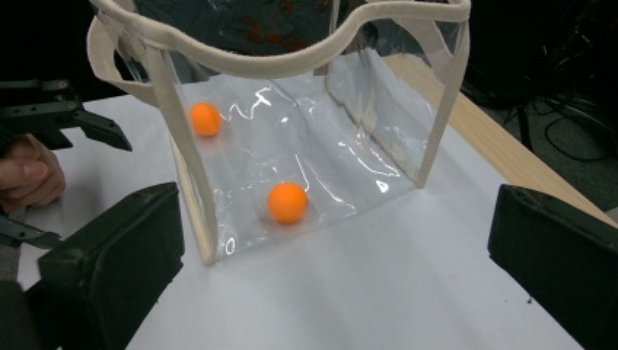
Q: How far away does the bag at (306, 146) sit from the point where this was shot in millimeters?
A: 386 mm
Q: What's the distance to the point at (184, 207) from the camera position in millimeters?
A: 325 mm
Q: How far from the camera would you say the point at (550, 295) is in millimeters?
A: 72 mm
Q: What's the distance to the point at (456, 184) from the camera position in millimeters?
A: 365 mm
Q: Which is closer to where the photo was taken from, the point at (222, 299) or the point at (136, 306)?
A: The point at (136, 306)
Q: Could you check if the point at (257, 274) is closer to the camera than 200 mm? True or false?
A: False
